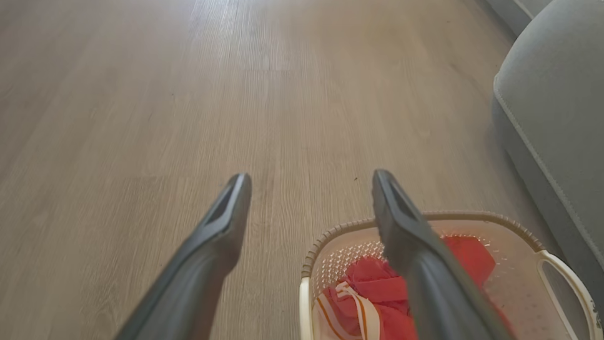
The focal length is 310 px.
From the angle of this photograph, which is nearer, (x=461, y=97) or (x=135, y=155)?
(x=135, y=155)

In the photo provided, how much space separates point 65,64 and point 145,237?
0.548m

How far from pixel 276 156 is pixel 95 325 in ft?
1.214

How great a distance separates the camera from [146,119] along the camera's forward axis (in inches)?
25.91

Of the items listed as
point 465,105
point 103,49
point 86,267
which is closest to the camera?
point 86,267

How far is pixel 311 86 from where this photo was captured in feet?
2.372

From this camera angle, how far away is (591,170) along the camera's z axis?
386mm

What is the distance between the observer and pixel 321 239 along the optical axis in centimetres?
35.3

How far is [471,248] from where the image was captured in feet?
1.248

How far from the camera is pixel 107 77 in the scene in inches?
28.62

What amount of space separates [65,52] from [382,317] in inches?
36.88

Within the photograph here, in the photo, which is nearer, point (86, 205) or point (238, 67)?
point (86, 205)

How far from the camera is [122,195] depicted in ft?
1.832

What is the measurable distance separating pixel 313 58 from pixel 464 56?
1.393 feet

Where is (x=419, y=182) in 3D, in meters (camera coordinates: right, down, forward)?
(0.223, 0.024, 0.578)

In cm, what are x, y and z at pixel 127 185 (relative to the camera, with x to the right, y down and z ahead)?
(-31.3, 2.6, 57.0)

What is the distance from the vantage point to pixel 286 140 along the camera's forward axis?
63.1 centimetres

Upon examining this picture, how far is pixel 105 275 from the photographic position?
1.577 ft

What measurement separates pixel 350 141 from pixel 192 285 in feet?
1.907

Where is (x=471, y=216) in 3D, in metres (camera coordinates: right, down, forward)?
(0.210, 0.058, 0.373)

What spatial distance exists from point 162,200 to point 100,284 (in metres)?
0.150

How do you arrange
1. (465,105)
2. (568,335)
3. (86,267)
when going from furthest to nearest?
(465,105) > (86,267) > (568,335)

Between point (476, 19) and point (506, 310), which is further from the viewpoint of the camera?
point (476, 19)
